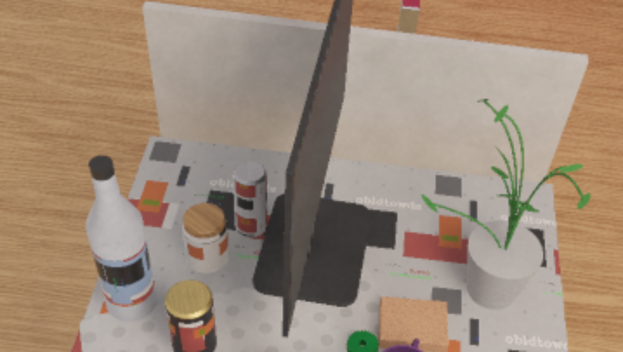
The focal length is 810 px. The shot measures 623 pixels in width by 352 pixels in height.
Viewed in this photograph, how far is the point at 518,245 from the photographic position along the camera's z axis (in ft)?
4.065

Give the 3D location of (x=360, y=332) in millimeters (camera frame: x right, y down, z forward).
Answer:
(74, 239, 1223)

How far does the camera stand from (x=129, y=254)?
1132mm

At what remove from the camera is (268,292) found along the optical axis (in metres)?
1.277

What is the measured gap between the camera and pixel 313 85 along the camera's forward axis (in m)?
0.966

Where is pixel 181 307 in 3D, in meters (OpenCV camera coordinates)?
(-0.178, 0.181, 1.115)

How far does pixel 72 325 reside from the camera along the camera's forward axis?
7.548ft

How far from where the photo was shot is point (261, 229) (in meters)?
1.357

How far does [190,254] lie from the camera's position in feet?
4.205

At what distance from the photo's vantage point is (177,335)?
3.757ft

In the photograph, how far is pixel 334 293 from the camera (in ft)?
4.192

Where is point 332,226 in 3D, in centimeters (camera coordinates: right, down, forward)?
(3.6, 8.6, 137.7)
